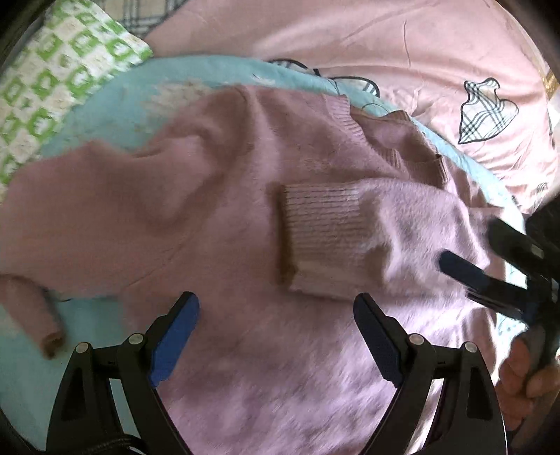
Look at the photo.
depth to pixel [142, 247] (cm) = 13.5
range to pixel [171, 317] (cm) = 8.1
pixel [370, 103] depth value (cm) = 24.5
